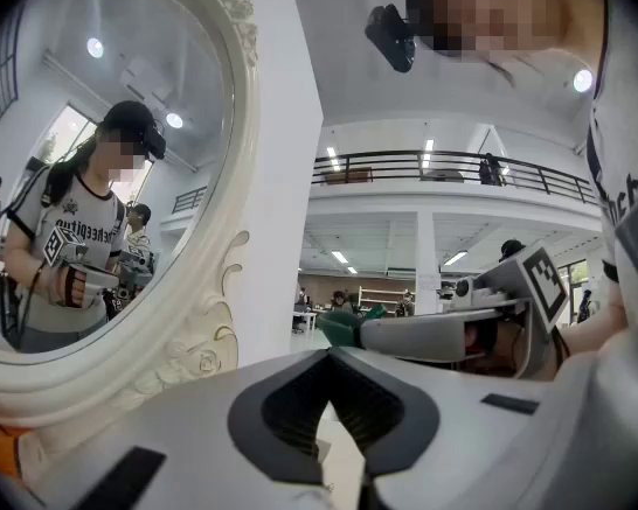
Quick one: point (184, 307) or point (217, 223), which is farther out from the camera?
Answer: point (217, 223)
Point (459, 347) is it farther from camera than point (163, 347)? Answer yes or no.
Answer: no
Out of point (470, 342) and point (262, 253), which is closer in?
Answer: point (470, 342)
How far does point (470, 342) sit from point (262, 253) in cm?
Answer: 39.9
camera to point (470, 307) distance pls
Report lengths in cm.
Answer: 12.8
